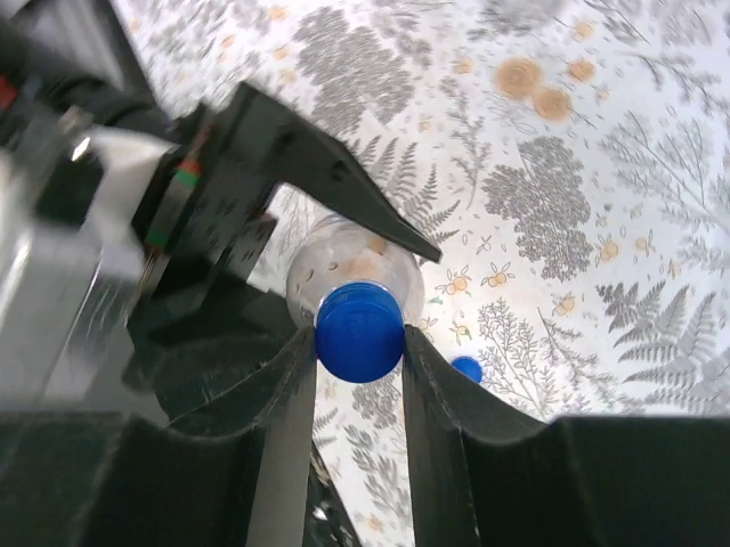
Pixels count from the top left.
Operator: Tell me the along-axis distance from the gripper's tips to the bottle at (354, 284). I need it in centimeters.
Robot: About 1.7 cm
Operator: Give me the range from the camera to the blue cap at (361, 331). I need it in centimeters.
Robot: About 14.3 cm
